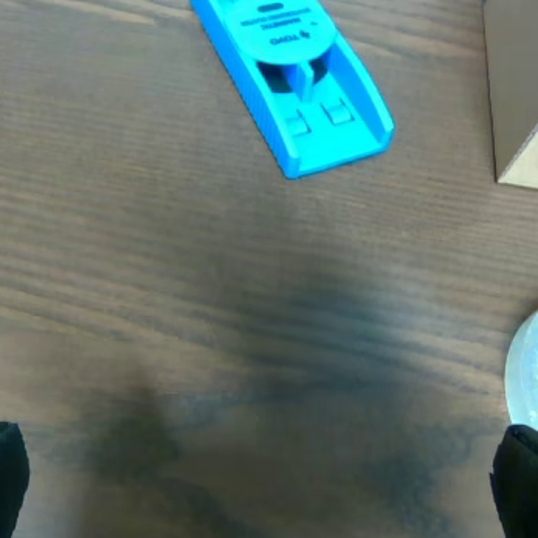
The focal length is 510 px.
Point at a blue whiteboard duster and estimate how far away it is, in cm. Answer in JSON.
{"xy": [306, 87], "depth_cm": 23.3}
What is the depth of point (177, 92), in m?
0.25
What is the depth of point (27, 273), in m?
0.20
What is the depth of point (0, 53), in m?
0.25
